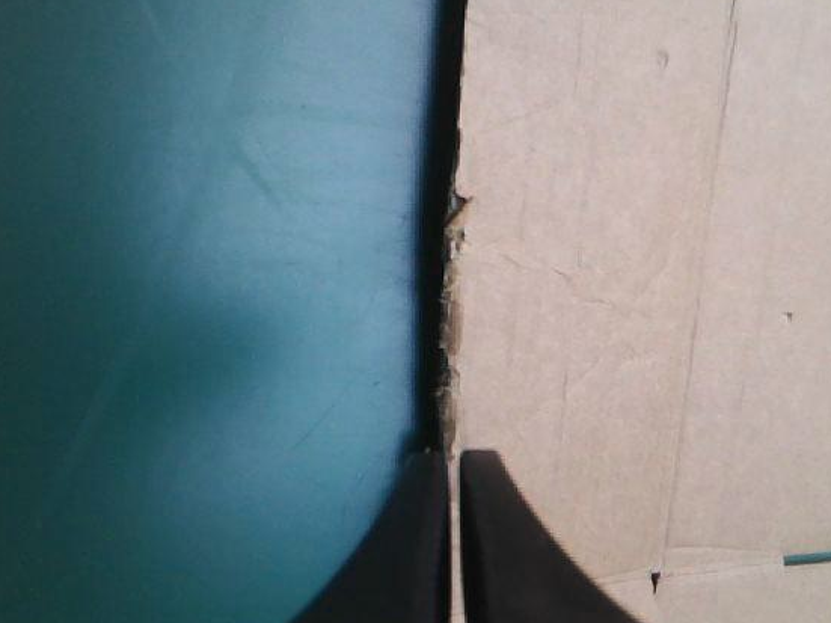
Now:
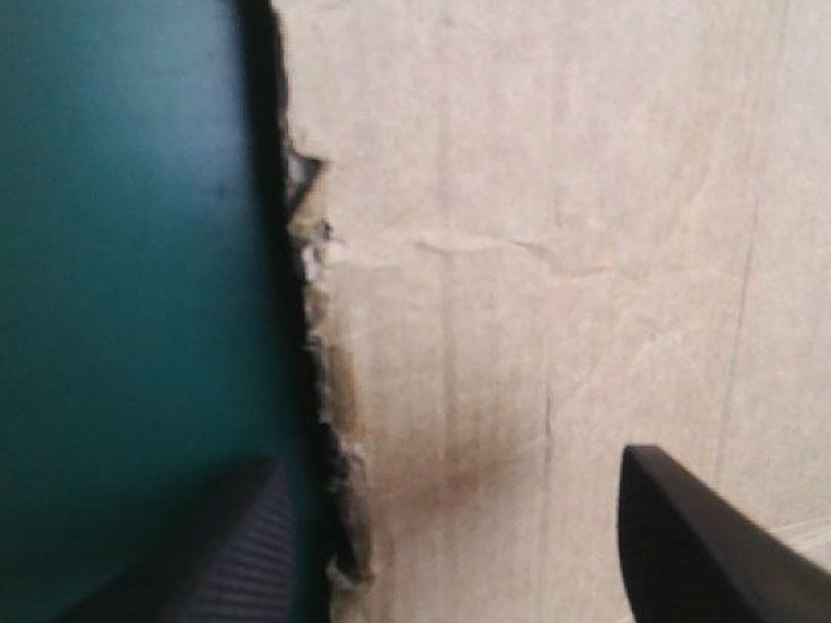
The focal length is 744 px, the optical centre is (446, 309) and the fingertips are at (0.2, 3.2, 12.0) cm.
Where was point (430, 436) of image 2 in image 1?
[496, 373]
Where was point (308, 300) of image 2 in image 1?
[446, 271]
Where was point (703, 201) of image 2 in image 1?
[664, 279]
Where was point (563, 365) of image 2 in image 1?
[576, 355]
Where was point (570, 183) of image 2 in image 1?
[587, 245]
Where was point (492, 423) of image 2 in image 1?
[532, 378]
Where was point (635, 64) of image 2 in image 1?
[625, 189]
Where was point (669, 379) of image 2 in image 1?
[642, 391]
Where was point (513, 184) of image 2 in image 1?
[556, 237]
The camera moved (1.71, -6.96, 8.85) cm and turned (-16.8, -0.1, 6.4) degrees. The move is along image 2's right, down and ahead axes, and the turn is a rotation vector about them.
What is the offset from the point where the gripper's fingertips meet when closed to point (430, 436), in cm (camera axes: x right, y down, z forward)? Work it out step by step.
Same point in image 1: (496, 373)
Lens distortion: small
Without the rotation = (496, 373) rotated by (16.8, 0.1, -6.4) degrees = (493, 147)
Parallax in y = 147 - 436 = -289 px
Pixels from centre = 147 - 309 = -162 px
Depth = (focal length × move down - pixels from centre × move ahead) / parallax = (744 × (-6.96) - (-162) × 8.85) / (-289) = (-5178.24 - (-1433.7)) / (-289) = -3744.54 / (-289) = 13.0 cm
Right of the camera = (x - centre x) × depth / focal length = (430 - 446) × 13.0 / 744 = -0.3 cm
Down from the camera = (y - centre y) × depth / focal length = (436 - 309) × 13.0 / 744 = 2.2 cm
Offset = (right, down, depth) - fingertips = (-0.3, 2.2, 13.0) - (0.2, 3.2, 12.0) = (-0.5, -1.0, 1.0) cm
Would closing now pinch that exact spot? maybe
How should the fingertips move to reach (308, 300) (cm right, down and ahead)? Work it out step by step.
Same point in image 1: (446, 271)
Lens distortion: small
Without the rotation = (446, 271) rotated by (16.8, 0.1, -6.4) degrees = (430, 43)
Parallax in y = 43 - 300 = -257 px
Pixels from centre = 43 - 309 = -266 px
Depth = (focal length × move down - pixels from centre × move ahead) / parallax = (744 × (-6.96) - (-266) × 8.85) / (-257) = (-5178.24 - (-2354.1)) / (-257) = -2824.14 / (-257) = 11.0 cm
Right of the camera = (x - centre x) × depth / focal length = (308 - 446) × 11.0 / 744 = -2.0 cm
Down from the camera = (y - centre y) × depth / focal length = (300 - 309) × 11.0 / 744 = -0.1 cm
Offset = (right, down, depth) - fingertips = (-2.0, -0.1, 11.0) - (0.2, 3.2, 12.0) = (-2.2, -3.3, -1.0) cm
Would closing now pinch that exact spot? no
